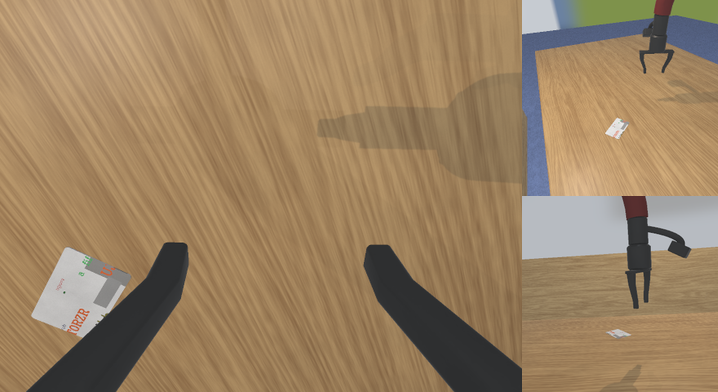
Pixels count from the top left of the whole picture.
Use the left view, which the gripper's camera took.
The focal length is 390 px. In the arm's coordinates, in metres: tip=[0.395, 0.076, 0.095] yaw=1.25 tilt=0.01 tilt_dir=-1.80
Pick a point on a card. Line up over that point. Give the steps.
Card: pixel (79, 292)
Going straight down, the gripper lands at: (267, 128)
Gap right in the image ≈ -0.147 m
Gap up in the image ≈ -0.142 m
Image right, in the arm's axes = (cos(yaw), sin(yaw)) = (cos(1.25), sin(1.25)) = (0.315, 0.949)
Image up, in the arm's axes = (-sin(yaw), cos(yaw)) = (-0.949, 0.315)
Move = gap right · image right + gap up · image up = -0.147 · (0.315, 0.949) + (-0.142) · (-0.949, 0.315) = (0.088, -0.184) m
Target = tip + move = (0.395, 0.076) + (0.088, -0.184) = (0.483, -0.108) m
Distance to move = √(0.088² + (-0.184)²) = 0.204 m
Lined up before moving (within 0.02 m)? 0.204 ≥ 0.02, so no
